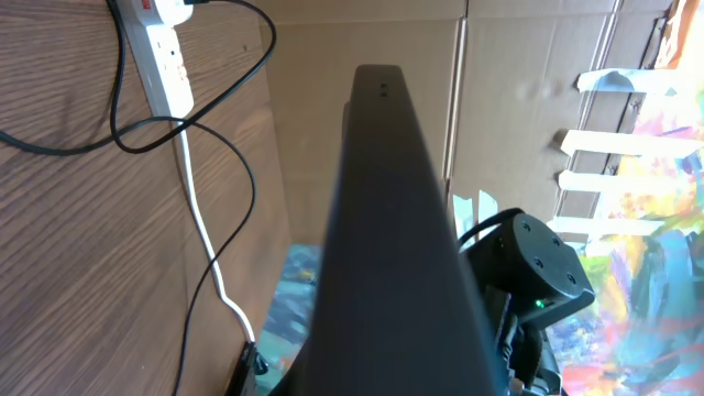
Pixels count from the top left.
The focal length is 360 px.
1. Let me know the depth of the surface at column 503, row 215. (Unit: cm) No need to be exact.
24 cm
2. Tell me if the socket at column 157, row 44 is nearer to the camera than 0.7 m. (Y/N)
Y
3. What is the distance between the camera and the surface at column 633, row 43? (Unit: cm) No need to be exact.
77 cm
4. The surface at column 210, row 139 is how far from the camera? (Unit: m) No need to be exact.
0.56 m
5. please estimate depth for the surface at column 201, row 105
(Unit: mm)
532 mm
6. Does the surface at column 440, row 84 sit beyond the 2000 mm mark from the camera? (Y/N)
N
